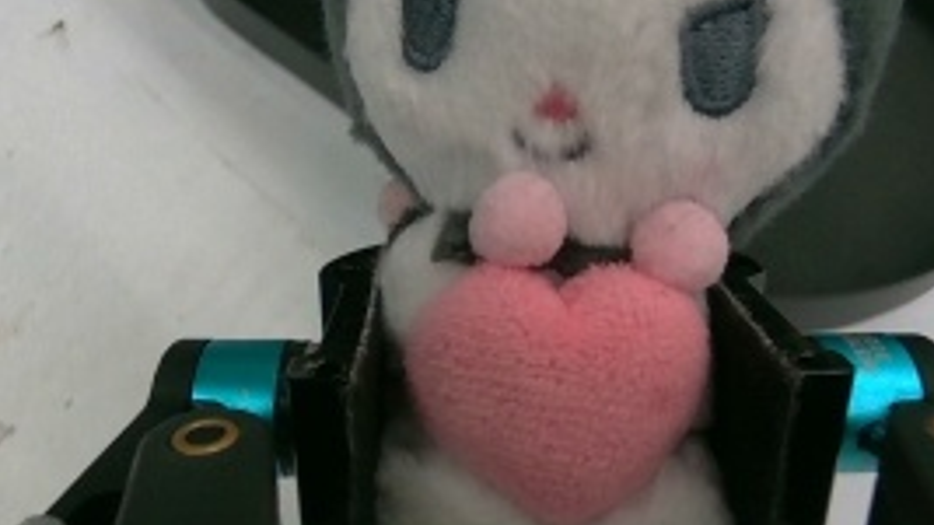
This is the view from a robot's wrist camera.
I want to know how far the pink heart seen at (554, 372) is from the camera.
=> Roughly 74 millimetres from the viewpoint.
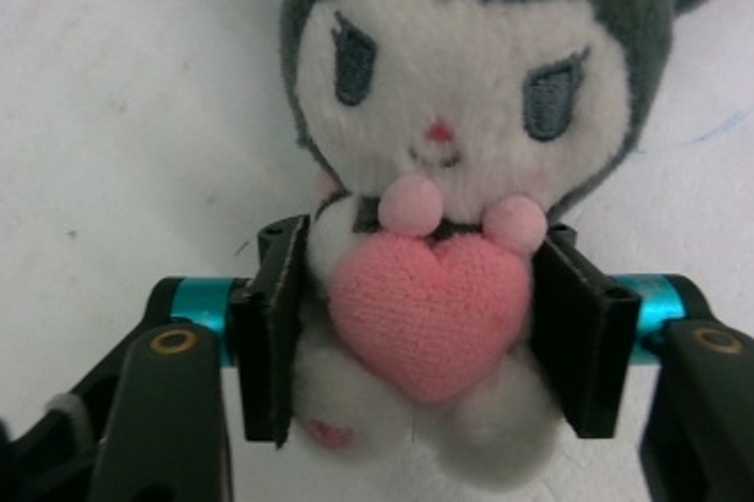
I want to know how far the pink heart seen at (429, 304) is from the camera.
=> Roughly 66 millimetres from the viewpoint.
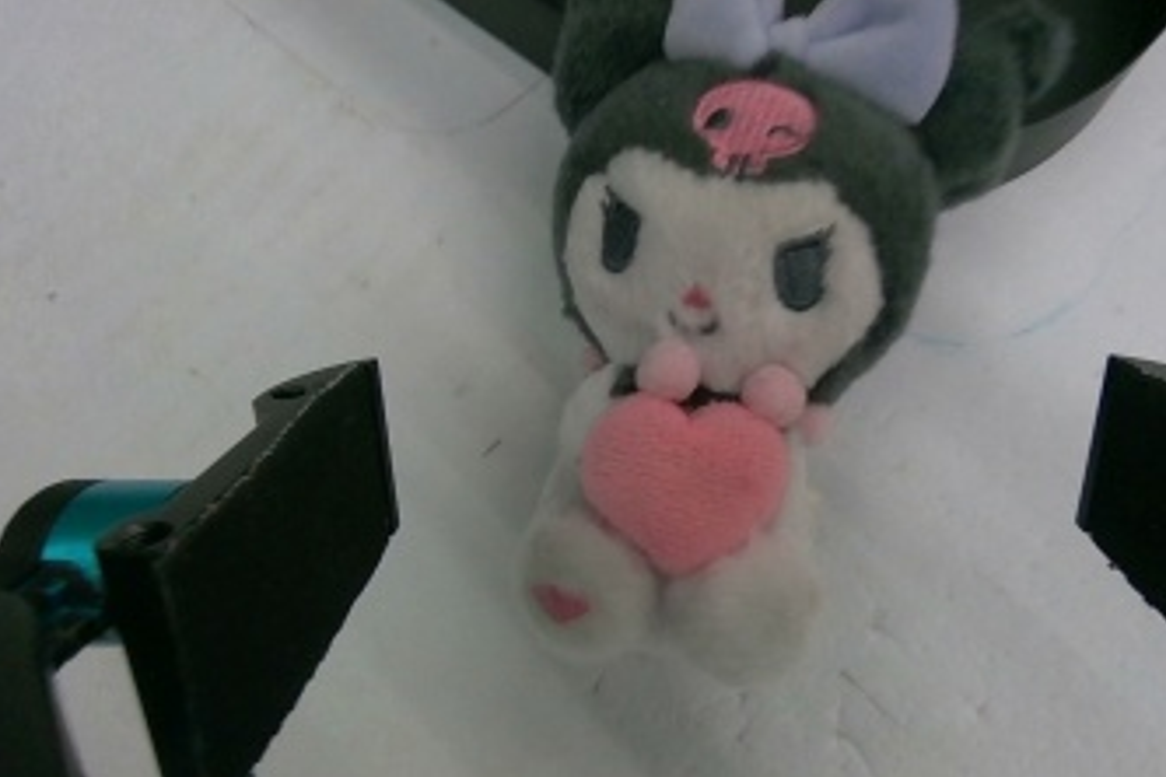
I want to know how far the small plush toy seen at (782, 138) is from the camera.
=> Roughly 113 millimetres from the viewpoint.
